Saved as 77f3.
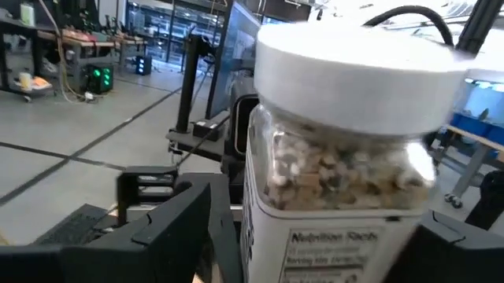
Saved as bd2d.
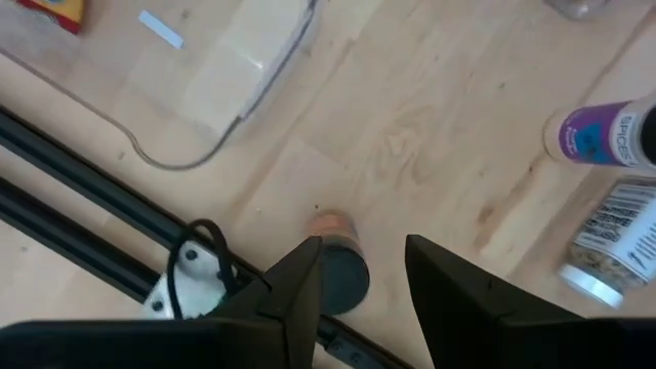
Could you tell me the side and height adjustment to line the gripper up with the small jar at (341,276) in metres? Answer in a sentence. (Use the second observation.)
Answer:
To center the small jar at (341,276) on the tool axis, the gripper moves 0.004 metres to the left and 0.057 metres down.
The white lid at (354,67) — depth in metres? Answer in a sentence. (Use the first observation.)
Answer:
The estimated depth of the white lid at (354,67) from the camera is 0.051 metres.
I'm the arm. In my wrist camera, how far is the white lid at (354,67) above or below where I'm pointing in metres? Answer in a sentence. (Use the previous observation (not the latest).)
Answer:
Viewed through the wrist-mounted camera, the white lid at (354,67) is displaced vertically from the gripper's boresight by 0.052 metres up.
